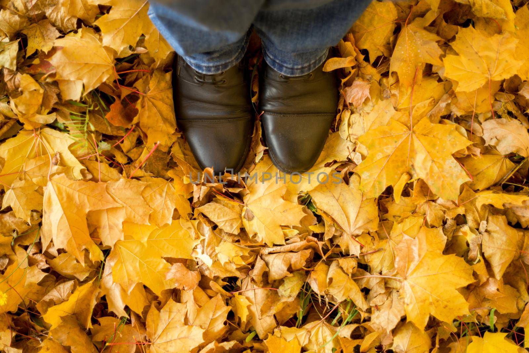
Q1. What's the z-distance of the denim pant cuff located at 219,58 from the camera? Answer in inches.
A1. In camera coordinates, the denim pant cuff located at 219,58 has a depth of 17.6 inches.

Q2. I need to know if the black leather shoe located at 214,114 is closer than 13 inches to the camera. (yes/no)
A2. no

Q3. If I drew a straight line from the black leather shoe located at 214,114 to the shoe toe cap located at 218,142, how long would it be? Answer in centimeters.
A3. Taking depth into account, the black leather shoe located at 214,114 and the shoe toe cap located at 218,142 are 3.9 centimeters apart.

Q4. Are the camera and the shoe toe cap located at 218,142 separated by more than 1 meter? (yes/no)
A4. no

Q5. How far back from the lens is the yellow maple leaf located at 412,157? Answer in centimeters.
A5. The estimated depth of the yellow maple leaf located at 412,157 from the camera is 50.7 centimeters.

